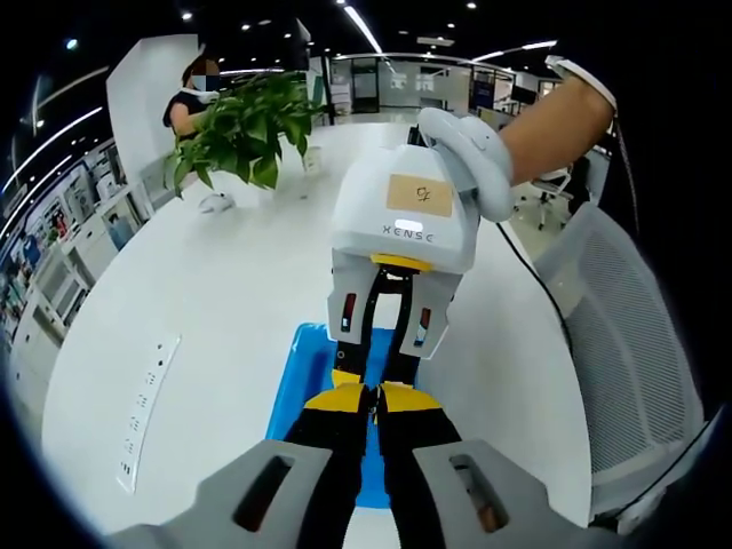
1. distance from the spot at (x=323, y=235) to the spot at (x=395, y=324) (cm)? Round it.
about 24 centimeters
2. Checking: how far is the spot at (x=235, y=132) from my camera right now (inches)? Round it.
about 14 inches
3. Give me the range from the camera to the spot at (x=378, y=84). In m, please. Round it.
about 4.39 meters
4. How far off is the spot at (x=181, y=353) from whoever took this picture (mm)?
about 262 millimeters
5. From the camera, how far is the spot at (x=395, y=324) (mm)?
about 301 millimeters
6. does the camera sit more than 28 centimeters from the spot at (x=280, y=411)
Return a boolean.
false
